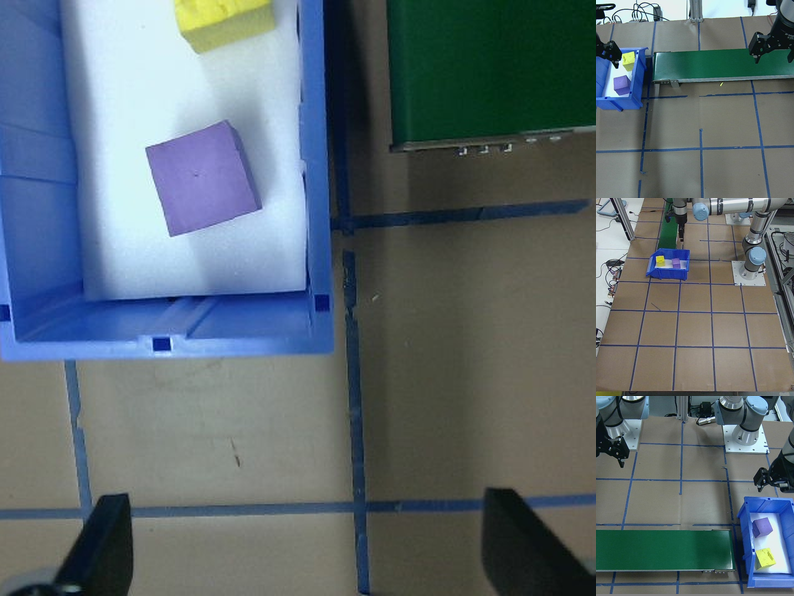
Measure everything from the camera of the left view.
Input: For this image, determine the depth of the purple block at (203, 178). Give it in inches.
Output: 14.5 in.
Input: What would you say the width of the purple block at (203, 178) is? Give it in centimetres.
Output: 6.1 cm.
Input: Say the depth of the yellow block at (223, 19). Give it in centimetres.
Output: 35.3 cm.
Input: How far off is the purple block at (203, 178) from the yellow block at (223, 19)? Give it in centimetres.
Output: 9.7 cm.
